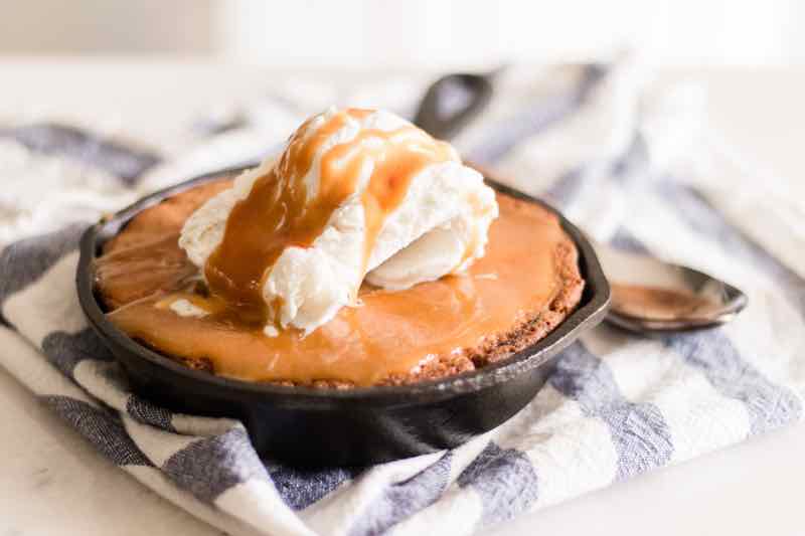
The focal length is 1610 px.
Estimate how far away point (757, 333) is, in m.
0.590
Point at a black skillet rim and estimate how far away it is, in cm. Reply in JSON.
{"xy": [357, 393], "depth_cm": 46.5}
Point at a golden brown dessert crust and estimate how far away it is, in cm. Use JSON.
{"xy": [424, 370], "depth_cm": 48.1}
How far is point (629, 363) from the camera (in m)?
0.567
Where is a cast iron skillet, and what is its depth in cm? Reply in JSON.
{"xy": [350, 408], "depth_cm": 46.7}
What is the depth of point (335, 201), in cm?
50.6
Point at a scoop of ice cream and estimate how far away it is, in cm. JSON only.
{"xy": [342, 217], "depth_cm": 50.4}
